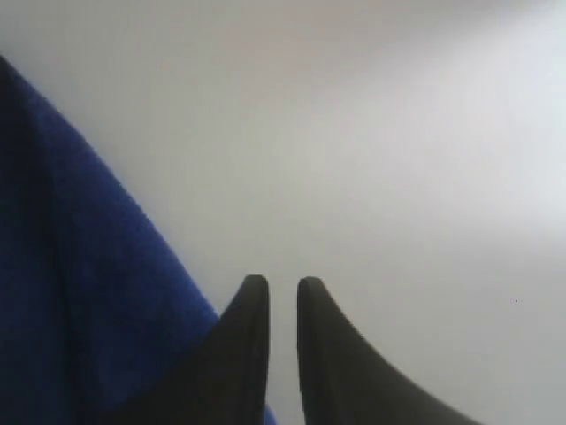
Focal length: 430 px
When the point at (334, 47) and the point at (397, 386) are compared by camera distance, the farther is the point at (334, 47).
Relative to the camera, the point at (301, 188) sits at a depth of 195 mm.
The image puts the point at (499, 111) at a depth of 274 mm.
From the viewpoint of this photo, the point at (522, 227) is 275 mm away.
The distance between the lens and the point at (543, 288) is 280 mm.
The point at (143, 150) is at a depth of 162 mm.
The 3D distance between the point at (522, 227) and the point at (143, 150) comes to 233 mm.
